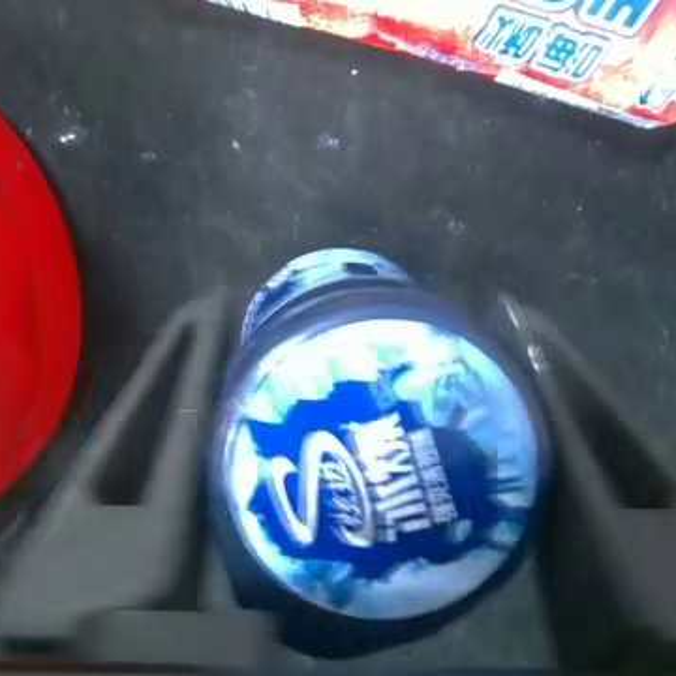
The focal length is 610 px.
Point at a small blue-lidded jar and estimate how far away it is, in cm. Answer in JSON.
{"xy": [382, 453], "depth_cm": 7.4}
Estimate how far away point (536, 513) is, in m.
0.080
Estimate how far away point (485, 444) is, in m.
0.077
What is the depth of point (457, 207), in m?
0.145
